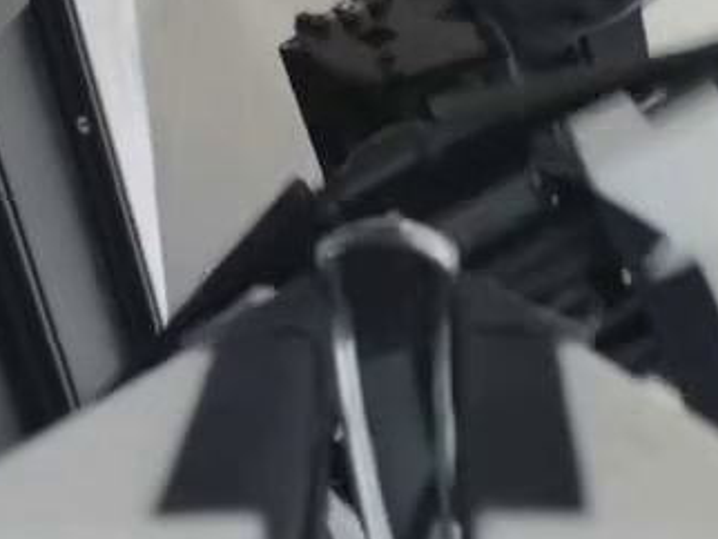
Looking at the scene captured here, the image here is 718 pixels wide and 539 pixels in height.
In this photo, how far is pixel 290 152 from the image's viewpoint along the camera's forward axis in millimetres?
1085

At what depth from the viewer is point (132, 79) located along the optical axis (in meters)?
1.06

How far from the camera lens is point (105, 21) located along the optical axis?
100.3cm

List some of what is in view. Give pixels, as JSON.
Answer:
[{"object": "handle", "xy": [393, 442]}]

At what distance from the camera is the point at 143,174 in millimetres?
1063

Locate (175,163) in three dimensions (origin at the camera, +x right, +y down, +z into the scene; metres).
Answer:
(-0.141, -0.081, 1.094)

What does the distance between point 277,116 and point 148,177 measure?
10.8cm

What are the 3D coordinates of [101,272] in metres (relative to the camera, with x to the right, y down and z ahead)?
(-0.167, 0.002, 0.926)

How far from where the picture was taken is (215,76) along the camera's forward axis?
1088mm

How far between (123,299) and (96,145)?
0.357 ft

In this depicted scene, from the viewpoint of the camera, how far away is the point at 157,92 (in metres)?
1.09

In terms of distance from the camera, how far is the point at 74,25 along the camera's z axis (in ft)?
2.90

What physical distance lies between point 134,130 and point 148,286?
0.14 metres

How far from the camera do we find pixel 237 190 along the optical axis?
42.95 inches
